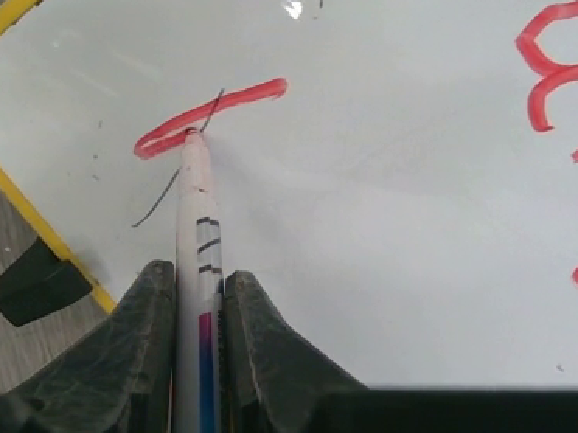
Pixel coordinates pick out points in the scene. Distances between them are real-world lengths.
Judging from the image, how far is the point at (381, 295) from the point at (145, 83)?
approx. 3.6 inches
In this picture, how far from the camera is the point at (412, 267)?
approx. 7.5 inches
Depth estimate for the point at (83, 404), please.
approx. 2.9 inches
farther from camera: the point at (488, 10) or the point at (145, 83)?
the point at (145, 83)
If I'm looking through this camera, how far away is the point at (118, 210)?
approx. 8.1 inches
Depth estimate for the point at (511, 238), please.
approx. 7.0 inches
